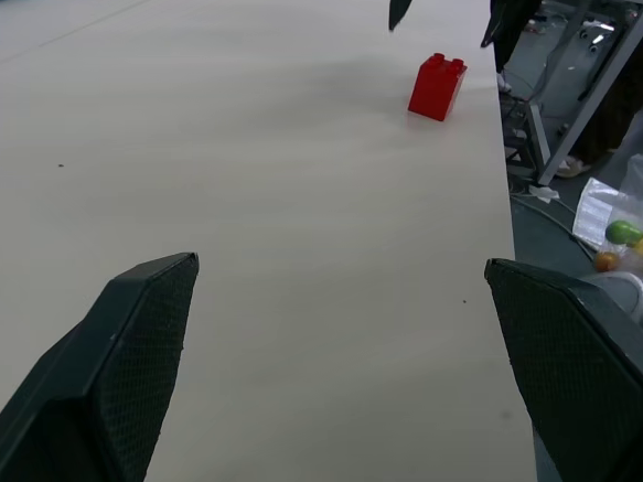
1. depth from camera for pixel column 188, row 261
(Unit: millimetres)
96 mm.
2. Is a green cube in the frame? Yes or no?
No.
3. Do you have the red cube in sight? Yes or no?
Yes.
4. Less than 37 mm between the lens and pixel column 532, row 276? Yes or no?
No.
